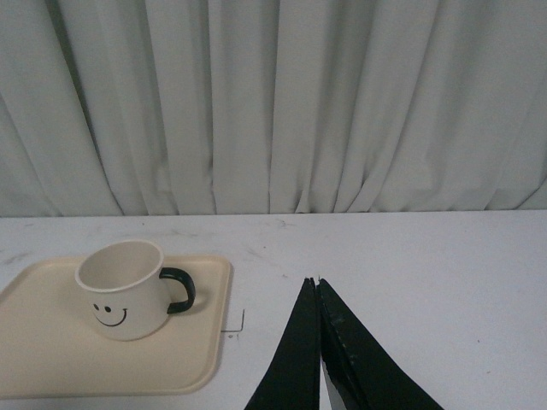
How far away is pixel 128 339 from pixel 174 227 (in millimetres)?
253

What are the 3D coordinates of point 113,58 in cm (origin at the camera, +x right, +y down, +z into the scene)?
(-22.2, -20.8, 46.5)

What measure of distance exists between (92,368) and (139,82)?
1.248 ft

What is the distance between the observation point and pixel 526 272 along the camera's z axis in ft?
1.668

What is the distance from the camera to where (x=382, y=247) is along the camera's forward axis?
0.565 metres

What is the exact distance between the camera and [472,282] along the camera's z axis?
0.493 m

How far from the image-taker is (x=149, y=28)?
1.461ft

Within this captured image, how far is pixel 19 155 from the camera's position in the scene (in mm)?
560

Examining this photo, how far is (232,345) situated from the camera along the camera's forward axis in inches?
15.66

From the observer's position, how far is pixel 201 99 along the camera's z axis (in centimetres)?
50.8

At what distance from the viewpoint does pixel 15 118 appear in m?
0.514

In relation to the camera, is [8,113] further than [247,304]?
Yes

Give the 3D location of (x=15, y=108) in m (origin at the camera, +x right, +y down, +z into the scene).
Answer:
(-0.388, -0.151, 0.506)

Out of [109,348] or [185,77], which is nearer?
[109,348]

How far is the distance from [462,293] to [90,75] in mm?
616

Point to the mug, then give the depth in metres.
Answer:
(120, 289), 0.345 metres

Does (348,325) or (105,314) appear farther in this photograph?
(105,314)

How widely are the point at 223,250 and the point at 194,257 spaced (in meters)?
0.050
